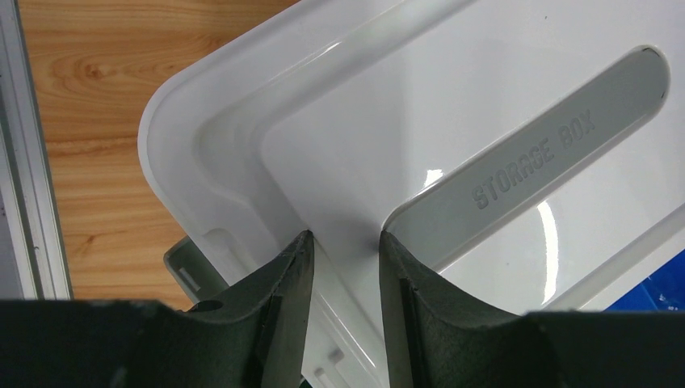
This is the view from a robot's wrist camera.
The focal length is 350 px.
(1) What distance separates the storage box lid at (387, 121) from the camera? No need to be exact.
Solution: Roughly 14 cm from the viewpoint.
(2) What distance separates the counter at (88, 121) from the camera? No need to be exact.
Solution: Roughly 25 cm from the viewpoint.
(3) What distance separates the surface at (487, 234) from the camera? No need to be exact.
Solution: Roughly 17 cm from the viewpoint.
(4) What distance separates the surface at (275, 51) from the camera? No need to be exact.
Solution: Roughly 13 cm from the viewpoint.
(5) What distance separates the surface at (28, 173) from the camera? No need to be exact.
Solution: Roughly 25 cm from the viewpoint.
